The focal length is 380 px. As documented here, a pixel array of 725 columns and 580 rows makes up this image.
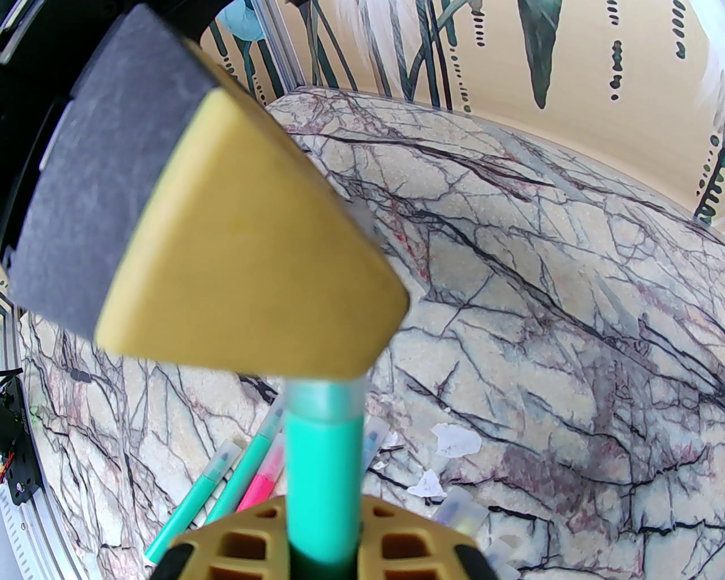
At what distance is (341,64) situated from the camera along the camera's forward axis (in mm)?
605

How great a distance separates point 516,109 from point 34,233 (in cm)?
54.4

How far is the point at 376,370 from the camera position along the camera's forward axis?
0.283m

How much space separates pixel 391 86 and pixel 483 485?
596mm

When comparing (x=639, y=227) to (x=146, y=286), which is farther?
(x=639, y=227)

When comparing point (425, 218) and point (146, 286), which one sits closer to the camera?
point (146, 286)

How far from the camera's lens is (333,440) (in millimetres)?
59

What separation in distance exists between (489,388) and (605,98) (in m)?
0.371

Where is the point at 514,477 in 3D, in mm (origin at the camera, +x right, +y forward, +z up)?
(124, 204, -121)

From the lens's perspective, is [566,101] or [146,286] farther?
[566,101]

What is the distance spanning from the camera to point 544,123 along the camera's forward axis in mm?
405

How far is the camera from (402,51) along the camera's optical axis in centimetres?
49.1

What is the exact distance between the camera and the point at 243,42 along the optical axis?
0.616 meters

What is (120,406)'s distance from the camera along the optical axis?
32.4 centimetres

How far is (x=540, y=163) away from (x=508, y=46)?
0.538 ft

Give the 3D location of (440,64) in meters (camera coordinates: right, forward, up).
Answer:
(0.167, 0.461, 0.335)

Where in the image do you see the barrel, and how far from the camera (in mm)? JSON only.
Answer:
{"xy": [322, 469], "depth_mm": 59}

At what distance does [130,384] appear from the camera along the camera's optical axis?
1.107ft
